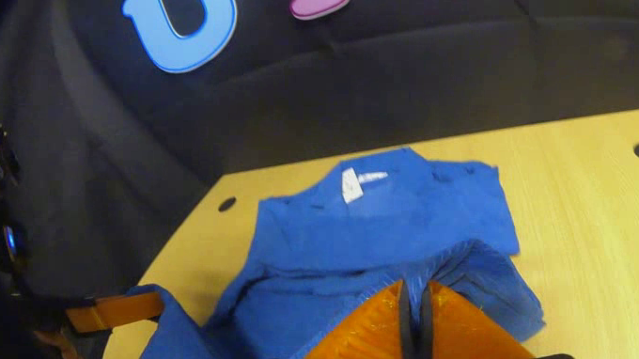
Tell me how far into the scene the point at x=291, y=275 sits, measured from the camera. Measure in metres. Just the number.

0.373

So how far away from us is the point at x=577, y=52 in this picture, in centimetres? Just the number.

30.7

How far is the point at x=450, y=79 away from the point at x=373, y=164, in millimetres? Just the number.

224

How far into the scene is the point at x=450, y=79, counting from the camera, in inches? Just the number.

17.5

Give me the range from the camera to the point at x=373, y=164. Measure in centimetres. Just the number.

54.9

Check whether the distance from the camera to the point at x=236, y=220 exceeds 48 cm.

Yes

